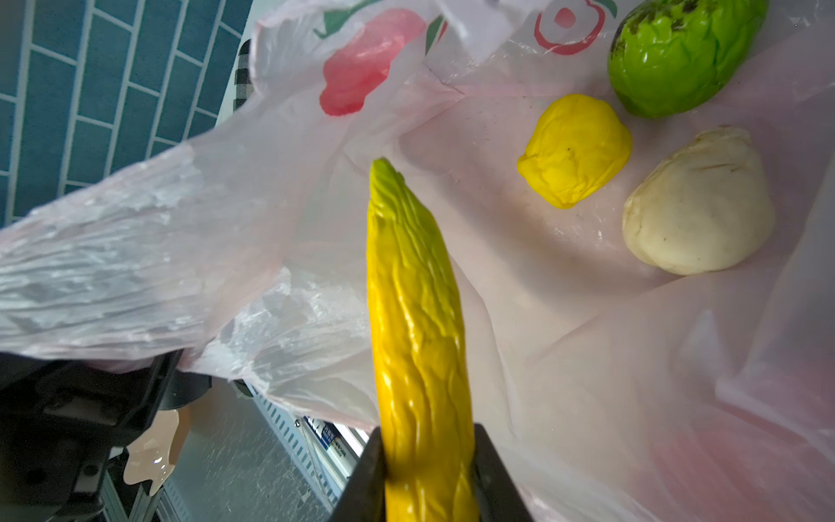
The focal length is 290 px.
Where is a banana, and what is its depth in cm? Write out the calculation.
Location: (412, 294)
Endpoints: (372, 345), (464, 337)
Size in the image = √((464 − 372)² + (345 − 337)²) = 92 px
True size ≈ 2.4 cm
Depth = focal length × true size ÷ size in the image = 290 × 2.4 ÷ 92 = 7.6 cm
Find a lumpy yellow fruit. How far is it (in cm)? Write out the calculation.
Location: (575, 148)
Endpoints: (542, 114), (604, 185)
Size in the image = √((604 − 542)² + (185 − 114)²) = 94 px
True size ≈ 5.8 cm
Depth = focal length × true size ÷ size in the image = 290 × 5.8 ÷ 94 = 17.9 cm
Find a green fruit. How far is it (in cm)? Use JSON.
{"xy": [677, 53], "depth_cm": 14.2}
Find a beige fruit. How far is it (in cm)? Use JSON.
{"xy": [700, 202], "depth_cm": 15.9}
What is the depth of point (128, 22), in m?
0.382
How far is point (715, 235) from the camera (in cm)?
15.8
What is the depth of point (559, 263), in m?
0.248
